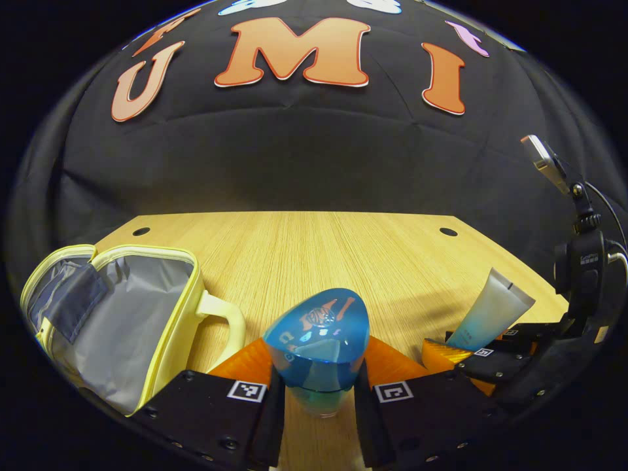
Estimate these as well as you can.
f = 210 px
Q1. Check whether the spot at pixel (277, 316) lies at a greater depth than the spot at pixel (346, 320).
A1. Yes.

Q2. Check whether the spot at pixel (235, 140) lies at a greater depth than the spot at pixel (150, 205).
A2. No.

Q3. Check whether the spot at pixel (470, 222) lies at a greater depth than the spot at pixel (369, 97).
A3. Yes.

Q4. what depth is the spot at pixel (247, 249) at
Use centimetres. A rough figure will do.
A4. 39

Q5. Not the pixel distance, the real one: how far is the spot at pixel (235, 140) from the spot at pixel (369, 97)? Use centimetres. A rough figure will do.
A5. 35

